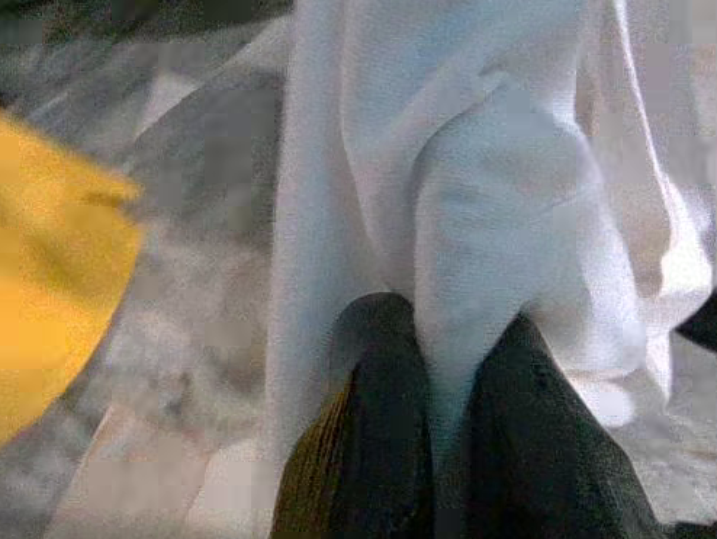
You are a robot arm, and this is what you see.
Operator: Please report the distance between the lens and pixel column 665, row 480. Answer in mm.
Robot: 651 millimeters.
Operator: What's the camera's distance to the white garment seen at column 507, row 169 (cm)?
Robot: 7.9 centimeters.
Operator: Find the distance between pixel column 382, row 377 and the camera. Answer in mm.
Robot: 65 millimeters.
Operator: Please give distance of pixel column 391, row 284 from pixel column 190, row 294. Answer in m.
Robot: 0.880 meters.
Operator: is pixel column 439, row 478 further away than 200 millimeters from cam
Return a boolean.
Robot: False
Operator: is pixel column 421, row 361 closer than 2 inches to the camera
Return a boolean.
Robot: False
